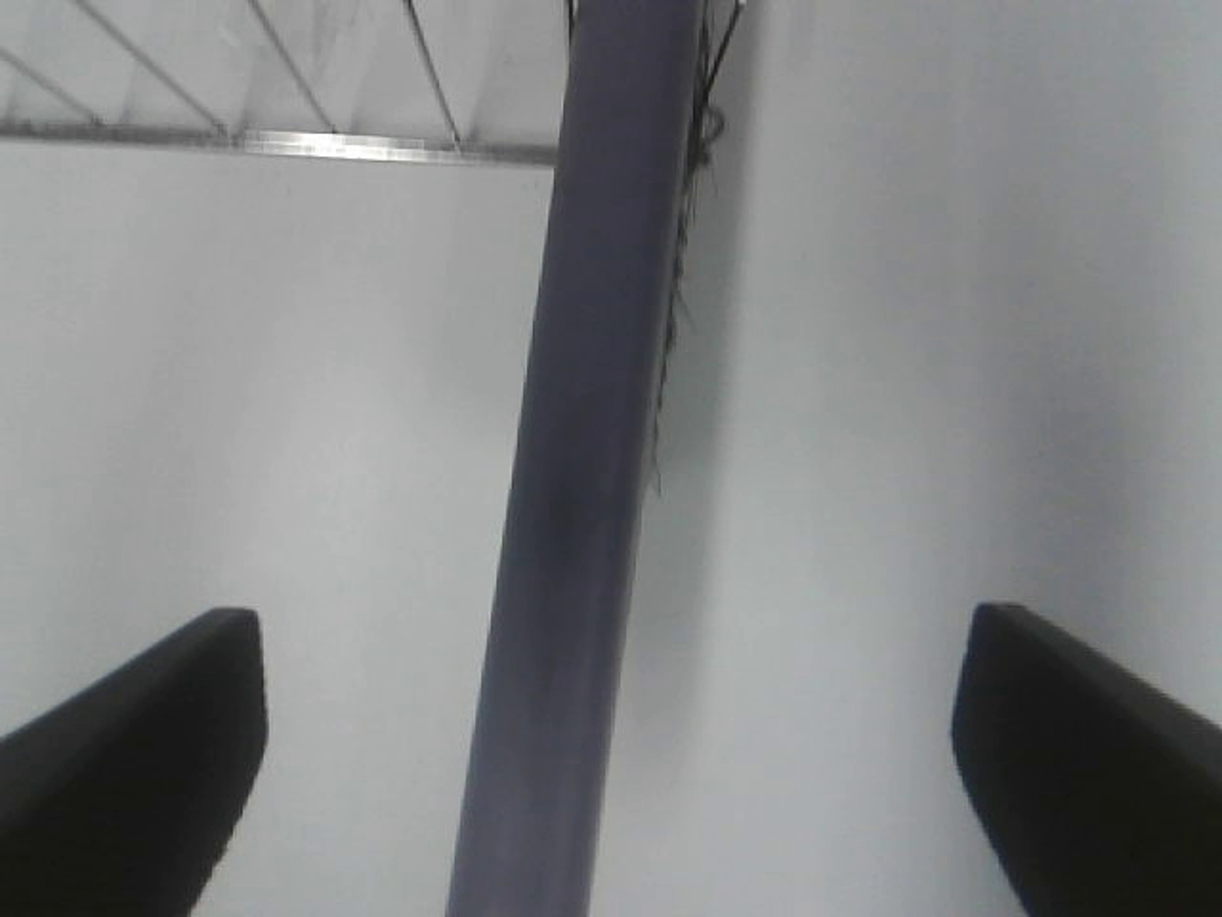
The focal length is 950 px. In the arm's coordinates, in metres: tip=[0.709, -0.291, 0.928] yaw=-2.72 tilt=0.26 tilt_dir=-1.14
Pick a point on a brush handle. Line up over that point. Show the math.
Brush handle: pixel (583, 495)
Where the gripper would land: (603, 532)
Offset right in the image ≈ -0.004 m
Offset up in the image ≈ 0.007 m
Image right, in the arm's axes = (cos(yaw), sin(yaw)) = (cos(-2.72), sin(-2.72)) = (-0.912, -0.409)
Image up, in the arm's axes = (-sin(yaw), cos(yaw)) = (0.409, -0.912)
Move = offset right × image right + offset up × image up = -0.004 × (-0.912, -0.409) + 0.007 × (0.409, -0.912) = (0.007, -0.005) m
Target = tip + move = (0.709, -0.291) + (0.007, -0.005) = (0.716, -0.296) m
Distance to move = √(0.007² + (-0.005)²) = 0.009 m
Lined up before moving (within 0.02 m)? 0.009 < 0.02, so yes
